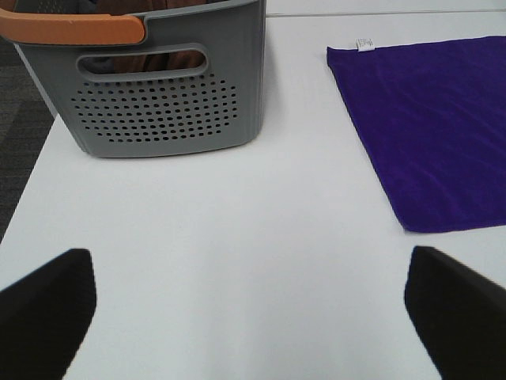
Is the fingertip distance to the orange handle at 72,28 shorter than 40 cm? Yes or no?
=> Yes.
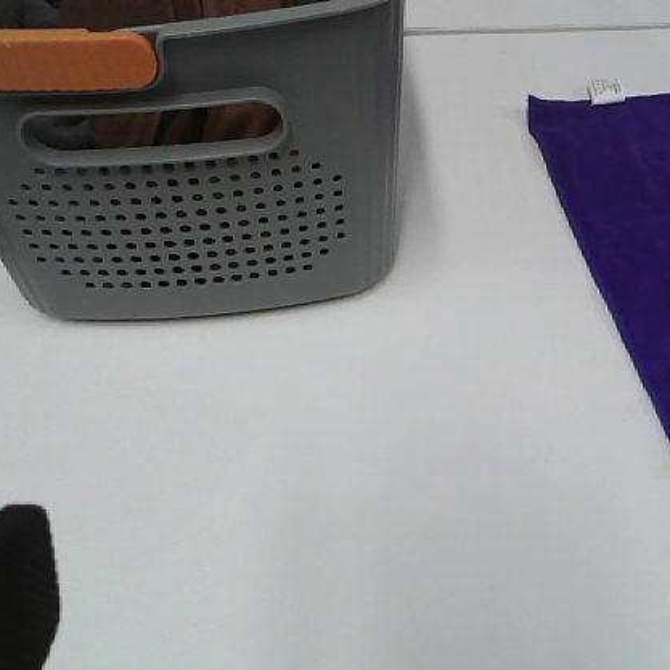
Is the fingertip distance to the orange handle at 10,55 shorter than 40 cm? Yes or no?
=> Yes.
